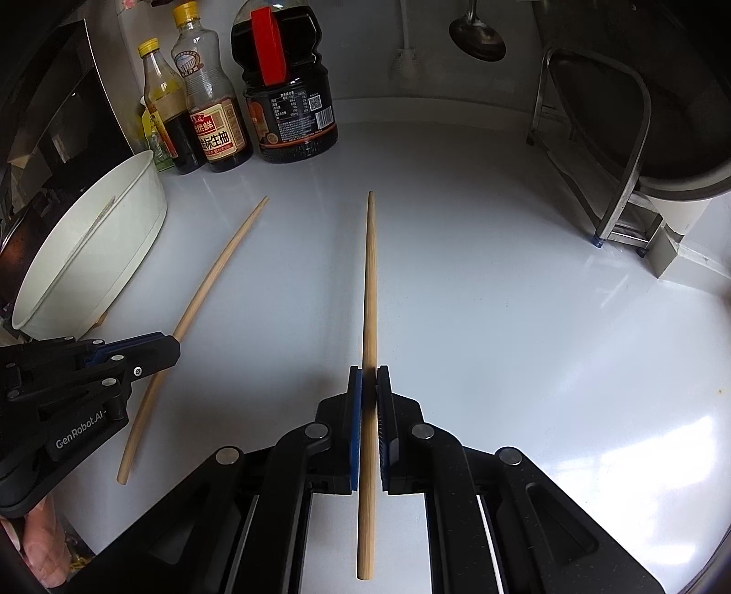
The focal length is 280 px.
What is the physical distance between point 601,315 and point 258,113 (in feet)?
1.234

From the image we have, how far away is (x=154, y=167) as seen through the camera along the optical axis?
221 mm

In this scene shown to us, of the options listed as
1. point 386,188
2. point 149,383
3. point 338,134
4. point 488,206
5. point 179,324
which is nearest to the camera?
point 149,383

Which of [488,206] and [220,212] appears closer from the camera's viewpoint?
[488,206]

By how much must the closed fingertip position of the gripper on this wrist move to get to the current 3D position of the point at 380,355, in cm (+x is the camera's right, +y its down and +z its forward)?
(0.7, -1.2, 2.7)

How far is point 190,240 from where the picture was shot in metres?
0.235

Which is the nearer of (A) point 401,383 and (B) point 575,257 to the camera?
(A) point 401,383

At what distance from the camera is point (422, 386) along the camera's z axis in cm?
14.4

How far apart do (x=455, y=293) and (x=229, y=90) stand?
0.346 m

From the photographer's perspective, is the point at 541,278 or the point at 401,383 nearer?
the point at 401,383

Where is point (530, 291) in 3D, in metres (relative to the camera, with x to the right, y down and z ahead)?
(0.112, -0.013, 0.169)

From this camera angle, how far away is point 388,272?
18.7 centimetres

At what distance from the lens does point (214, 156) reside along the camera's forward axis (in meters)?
0.285

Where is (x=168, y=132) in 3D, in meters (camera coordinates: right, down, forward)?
(-0.287, -0.259, 0.266)

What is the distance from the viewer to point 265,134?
0.854 feet

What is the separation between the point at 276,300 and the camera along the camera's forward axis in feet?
0.600

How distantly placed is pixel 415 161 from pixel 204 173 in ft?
0.967

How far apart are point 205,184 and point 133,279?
0.161 meters

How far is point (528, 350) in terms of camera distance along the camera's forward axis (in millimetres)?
148

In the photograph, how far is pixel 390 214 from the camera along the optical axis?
0.220m

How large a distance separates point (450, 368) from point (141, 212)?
0.999 ft

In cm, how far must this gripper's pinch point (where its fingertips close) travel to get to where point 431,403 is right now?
3.6

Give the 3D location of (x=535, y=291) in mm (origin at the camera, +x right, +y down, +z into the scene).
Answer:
(116, -14, 169)

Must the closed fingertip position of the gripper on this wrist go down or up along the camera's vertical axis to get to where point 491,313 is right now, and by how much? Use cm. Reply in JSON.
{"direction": "up", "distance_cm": 3.5}

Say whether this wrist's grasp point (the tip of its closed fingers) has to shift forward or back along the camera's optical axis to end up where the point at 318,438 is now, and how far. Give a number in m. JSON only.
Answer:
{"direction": "back", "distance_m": 0.058}

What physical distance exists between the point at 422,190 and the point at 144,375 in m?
0.252

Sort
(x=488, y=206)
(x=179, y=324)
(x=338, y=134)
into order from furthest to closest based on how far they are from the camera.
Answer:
(x=338, y=134) → (x=488, y=206) → (x=179, y=324)
